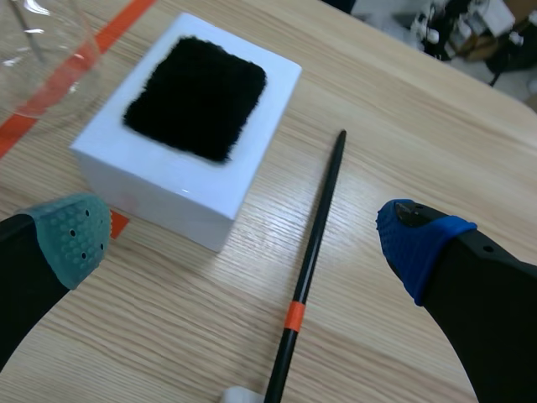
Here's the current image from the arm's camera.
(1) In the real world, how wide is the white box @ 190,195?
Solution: Roughly 110 millimetres
